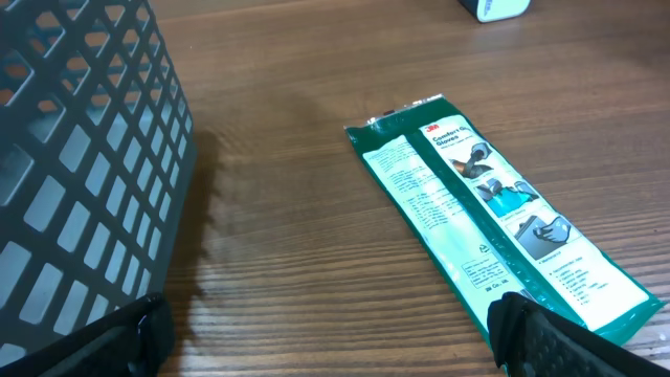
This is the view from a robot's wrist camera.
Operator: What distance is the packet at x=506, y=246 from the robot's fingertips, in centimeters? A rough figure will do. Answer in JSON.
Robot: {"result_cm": 25}
